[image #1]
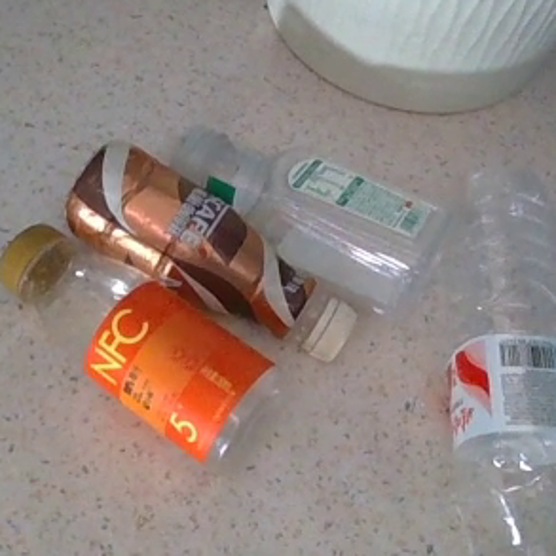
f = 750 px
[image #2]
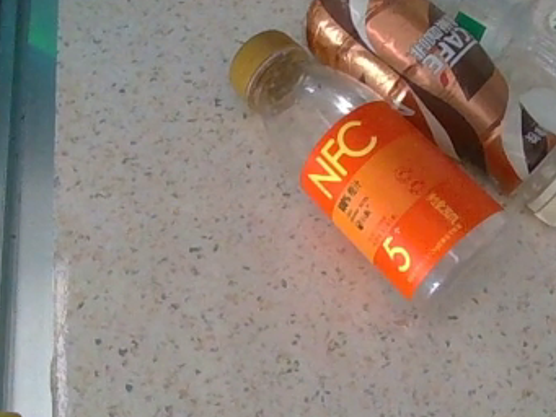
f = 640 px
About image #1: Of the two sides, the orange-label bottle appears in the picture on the left.
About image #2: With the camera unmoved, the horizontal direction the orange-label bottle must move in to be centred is left.
